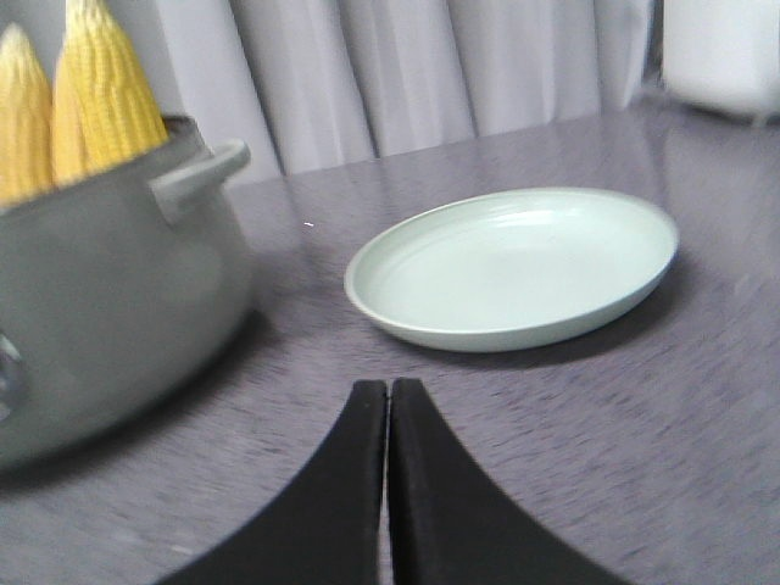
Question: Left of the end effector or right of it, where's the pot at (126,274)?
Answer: Left for the pot at (126,274).

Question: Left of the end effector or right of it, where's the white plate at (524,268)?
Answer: Right for the white plate at (524,268).

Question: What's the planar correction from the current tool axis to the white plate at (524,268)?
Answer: It's 9.1 centimeters right and 6.7 centimeters down in the gripper's frame.

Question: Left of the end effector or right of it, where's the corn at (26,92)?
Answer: Left for the corn at (26,92).

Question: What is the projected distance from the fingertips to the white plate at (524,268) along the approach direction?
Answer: Roughly 26.5 centimeters ahead of the tips.

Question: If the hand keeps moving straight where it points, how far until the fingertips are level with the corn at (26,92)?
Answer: 34.2 centimeters more.

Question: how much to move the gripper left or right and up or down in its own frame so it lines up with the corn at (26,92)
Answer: The in-plane displacement from the gripper axis to the corn at (26,92) amounts to 25.0 centimeters left and 3.8 centimeters up.

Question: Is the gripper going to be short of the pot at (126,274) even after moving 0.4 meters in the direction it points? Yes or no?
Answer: no

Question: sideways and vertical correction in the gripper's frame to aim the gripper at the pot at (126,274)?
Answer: To line the gripper up with the pot at (126,274) in its own frame, it should move 13.1 centimeters left and 3.9 centimeters down.

